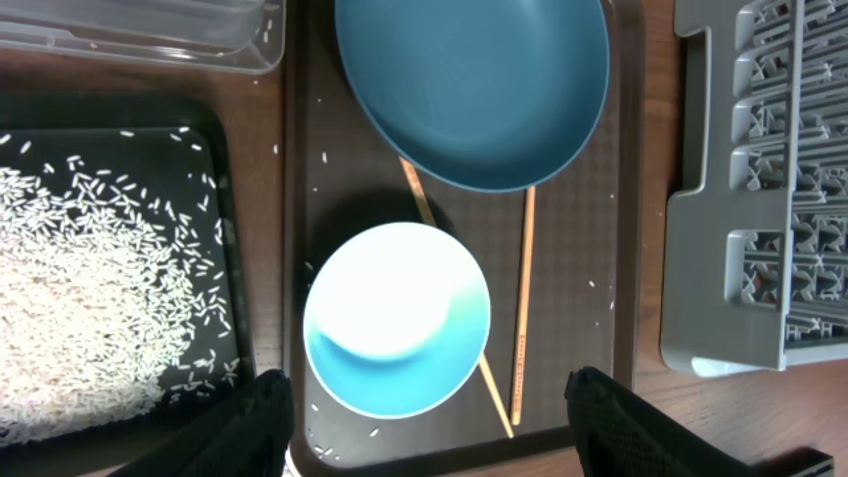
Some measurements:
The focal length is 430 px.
Relative to my fingers, the black tray located at x=72, y=123 is on my left.
The forward offset of the black tray located at x=72, y=123 from the gripper's fingertips along the approach axis is 17 centimeters.
Looking through the wrist camera, the vertical separation between the gripper's forward line and the black tray located at x=72, y=123 is 3 centimeters up.
